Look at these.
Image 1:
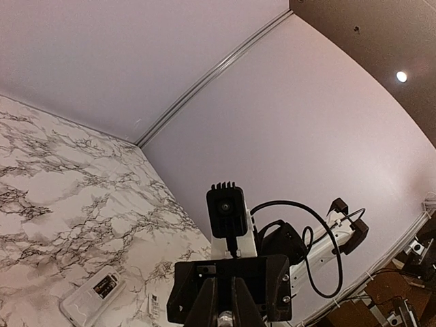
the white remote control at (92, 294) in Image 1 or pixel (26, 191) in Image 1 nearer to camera Looks like the white remote control at (92, 294) in Image 1.
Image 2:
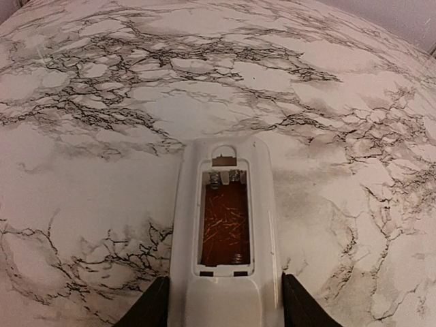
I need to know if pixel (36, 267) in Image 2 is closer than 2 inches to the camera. No
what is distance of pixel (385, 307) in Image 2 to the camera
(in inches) Depth: 4.3 inches.
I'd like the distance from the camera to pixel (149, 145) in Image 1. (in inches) Close to 38.4 inches.
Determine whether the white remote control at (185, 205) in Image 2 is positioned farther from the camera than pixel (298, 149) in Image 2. No
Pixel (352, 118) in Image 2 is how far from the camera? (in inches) It's about 7.6 inches away.
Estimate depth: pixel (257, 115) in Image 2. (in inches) Roughly 6.8 inches from the viewpoint.
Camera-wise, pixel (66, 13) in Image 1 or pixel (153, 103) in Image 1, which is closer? Pixel (66, 13) in Image 1, by the look of it.
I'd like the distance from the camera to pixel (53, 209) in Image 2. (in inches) It's about 4.5 inches away.
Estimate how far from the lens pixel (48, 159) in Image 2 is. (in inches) The camera is 5.1 inches from pixel (48, 159) in Image 2.
